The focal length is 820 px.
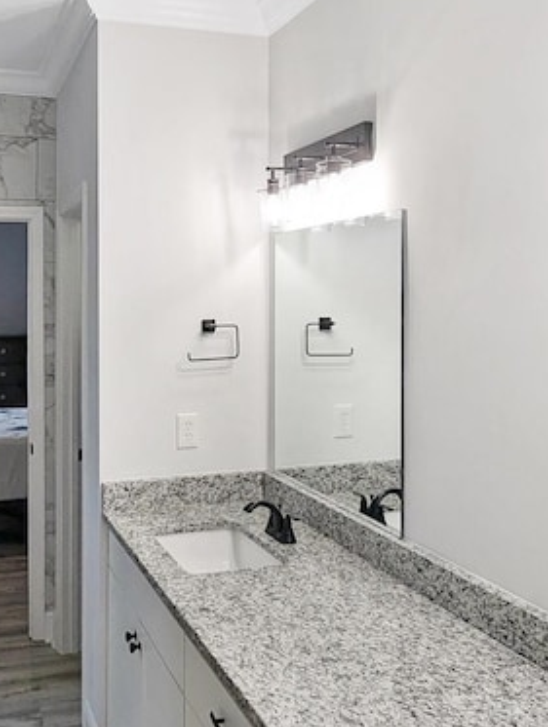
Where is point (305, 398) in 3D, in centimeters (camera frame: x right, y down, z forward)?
(9, 12, 271)

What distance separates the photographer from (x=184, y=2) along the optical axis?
279 cm

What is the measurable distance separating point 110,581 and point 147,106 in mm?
1584

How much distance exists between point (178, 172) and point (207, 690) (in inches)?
69.8

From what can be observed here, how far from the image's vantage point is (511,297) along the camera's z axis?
1844mm

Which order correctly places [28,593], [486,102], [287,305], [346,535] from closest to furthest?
1. [486,102]
2. [346,535]
3. [287,305]
4. [28,593]

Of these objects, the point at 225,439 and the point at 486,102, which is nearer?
the point at 486,102

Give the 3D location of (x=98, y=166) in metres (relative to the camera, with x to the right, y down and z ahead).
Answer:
(-0.59, -0.64, 2.73)

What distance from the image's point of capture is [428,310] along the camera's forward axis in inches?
83.6

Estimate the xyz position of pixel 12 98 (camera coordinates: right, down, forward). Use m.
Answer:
(-1.17, -1.17, 3.66)

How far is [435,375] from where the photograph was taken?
6.86ft

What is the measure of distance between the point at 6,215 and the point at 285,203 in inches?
61.1

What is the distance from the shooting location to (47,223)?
12.2 feet

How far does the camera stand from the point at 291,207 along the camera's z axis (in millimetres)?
2739

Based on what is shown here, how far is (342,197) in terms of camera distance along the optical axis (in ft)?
8.11

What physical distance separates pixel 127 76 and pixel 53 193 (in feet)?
3.64

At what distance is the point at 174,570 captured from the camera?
2.14 metres

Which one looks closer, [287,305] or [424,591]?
[424,591]

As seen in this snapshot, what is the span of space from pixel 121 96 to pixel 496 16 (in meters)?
1.30

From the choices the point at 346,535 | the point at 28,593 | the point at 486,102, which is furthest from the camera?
the point at 28,593

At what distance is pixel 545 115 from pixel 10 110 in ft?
8.64

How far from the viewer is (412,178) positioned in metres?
2.19

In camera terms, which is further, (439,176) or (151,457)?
(151,457)
